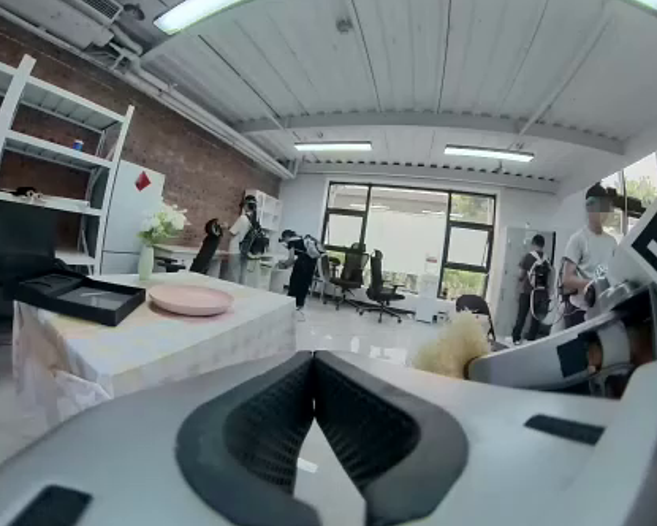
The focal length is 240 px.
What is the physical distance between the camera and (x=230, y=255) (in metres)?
3.034

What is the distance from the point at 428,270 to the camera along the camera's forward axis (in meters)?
4.439

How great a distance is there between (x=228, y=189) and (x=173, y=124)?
1.436 meters

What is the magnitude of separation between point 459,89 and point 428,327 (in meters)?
3.388

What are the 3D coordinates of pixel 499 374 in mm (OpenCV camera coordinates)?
(109, 73, 131)

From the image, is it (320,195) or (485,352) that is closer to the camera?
(485,352)

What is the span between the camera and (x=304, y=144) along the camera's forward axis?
10.747 ft

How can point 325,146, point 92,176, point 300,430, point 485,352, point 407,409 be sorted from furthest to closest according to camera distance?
point 325,146, point 92,176, point 485,352, point 300,430, point 407,409

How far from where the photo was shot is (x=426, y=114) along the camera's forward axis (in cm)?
255.0

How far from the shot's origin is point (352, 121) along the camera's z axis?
2838mm

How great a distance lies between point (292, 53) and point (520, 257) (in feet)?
14.348

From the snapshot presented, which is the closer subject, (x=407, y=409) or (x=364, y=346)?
(x=407, y=409)

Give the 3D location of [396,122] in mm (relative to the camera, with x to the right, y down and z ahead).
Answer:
(886, -1742, 2667)

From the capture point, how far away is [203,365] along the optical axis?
0.453 metres

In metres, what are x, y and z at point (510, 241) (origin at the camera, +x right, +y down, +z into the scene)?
(3.043, -0.290, 3.506)

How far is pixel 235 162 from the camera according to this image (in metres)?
3.753

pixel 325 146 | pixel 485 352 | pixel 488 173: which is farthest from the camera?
pixel 488 173

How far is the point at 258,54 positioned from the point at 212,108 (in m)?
1.508

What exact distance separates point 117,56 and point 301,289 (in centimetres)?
374.2

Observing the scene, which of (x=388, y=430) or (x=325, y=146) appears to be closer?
(x=388, y=430)

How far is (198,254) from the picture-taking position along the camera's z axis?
87.26 inches

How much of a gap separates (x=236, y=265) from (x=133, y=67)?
263.1 centimetres

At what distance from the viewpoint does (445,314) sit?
393.6cm
